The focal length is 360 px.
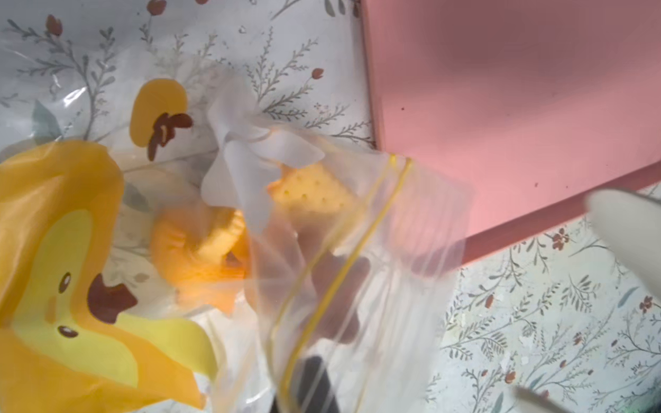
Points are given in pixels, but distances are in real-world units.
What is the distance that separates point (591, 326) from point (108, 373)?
0.394 m

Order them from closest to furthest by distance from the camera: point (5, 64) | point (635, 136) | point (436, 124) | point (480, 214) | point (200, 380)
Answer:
point (5, 64), point (200, 380), point (436, 124), point (480, 214), point (635, 136)

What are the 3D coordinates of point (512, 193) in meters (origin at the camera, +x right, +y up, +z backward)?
(0.129, 0.010, -0.267)

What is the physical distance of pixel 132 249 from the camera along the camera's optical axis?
0.555 ft

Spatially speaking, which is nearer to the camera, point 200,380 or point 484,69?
point 200,380

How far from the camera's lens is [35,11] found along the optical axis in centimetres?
12.9

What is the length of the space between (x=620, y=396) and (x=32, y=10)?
0.565 m

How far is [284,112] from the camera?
184 millimetres

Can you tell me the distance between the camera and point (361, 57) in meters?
0.195

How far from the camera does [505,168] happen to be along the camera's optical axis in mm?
257

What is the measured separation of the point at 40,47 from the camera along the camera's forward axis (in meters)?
0.133

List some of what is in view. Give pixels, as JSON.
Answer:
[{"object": "resealable bag", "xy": [178, 213]}, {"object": "square cracker", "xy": [310, 190]}]

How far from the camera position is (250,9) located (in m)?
0.163

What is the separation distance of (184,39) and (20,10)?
63 millimetres

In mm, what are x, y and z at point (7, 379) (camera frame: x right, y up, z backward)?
(-141, -70, -150)

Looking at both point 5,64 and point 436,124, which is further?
point 436,124

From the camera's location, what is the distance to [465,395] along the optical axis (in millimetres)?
306

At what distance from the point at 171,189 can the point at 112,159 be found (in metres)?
0.029
